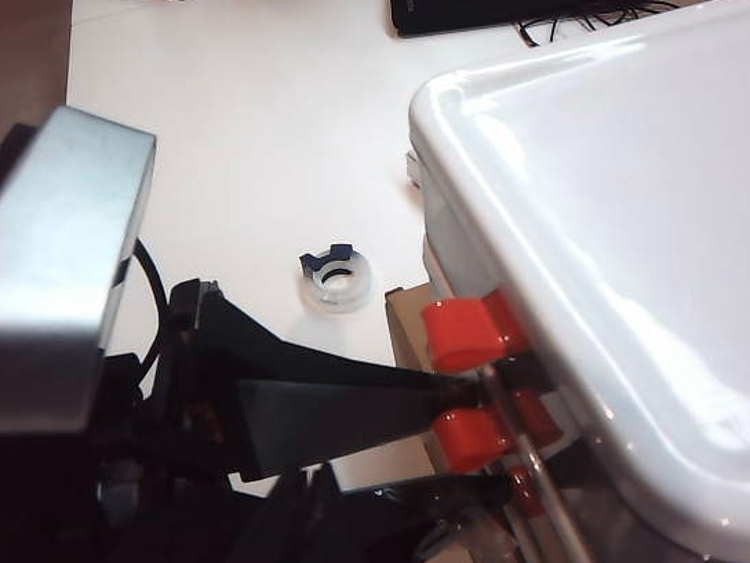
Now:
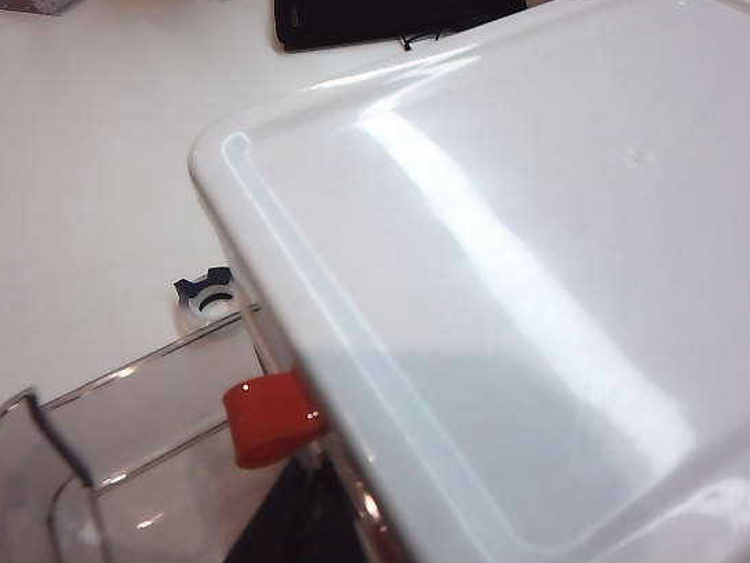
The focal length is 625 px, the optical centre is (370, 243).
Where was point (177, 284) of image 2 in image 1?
[302, 258]
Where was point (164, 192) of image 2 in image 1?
[286, 170]
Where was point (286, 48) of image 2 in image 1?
[400, 34]
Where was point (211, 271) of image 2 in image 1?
[333, 247]
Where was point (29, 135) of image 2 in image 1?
[161, 113]
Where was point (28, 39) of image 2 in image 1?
[157, 22]
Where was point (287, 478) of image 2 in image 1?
on the gripper
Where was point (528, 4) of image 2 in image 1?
out of view
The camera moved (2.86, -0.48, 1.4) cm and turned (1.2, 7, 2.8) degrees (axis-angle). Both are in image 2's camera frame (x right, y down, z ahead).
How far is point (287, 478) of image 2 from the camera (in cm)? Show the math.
Match in image 1: it moves with the camera, so can't triangulate
Estimated depth ≈ 9.0 cm
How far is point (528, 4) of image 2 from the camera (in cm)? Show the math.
Match in image 1: out of view, so can't triangulate
Estimated depth ≈ 70.7 cm
